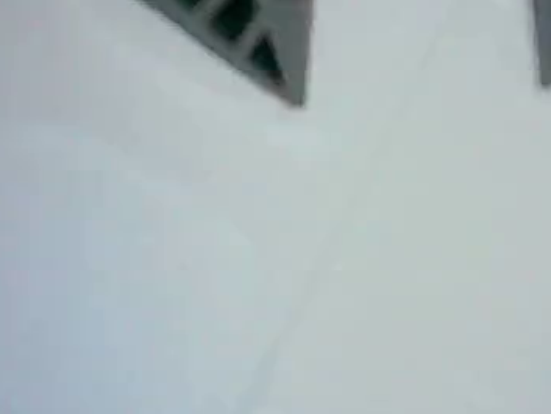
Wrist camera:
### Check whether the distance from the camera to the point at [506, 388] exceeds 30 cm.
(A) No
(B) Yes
(A)

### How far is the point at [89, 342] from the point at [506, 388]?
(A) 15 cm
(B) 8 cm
(A)

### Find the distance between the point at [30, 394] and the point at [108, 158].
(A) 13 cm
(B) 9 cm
(B)

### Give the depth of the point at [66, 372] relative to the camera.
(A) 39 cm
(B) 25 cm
(B)

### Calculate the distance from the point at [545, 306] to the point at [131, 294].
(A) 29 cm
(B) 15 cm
(B)

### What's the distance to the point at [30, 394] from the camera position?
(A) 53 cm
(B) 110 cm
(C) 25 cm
(C)

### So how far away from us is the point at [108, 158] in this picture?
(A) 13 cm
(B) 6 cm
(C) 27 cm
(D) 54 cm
(C)

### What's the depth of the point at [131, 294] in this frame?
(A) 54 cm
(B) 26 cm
(B)

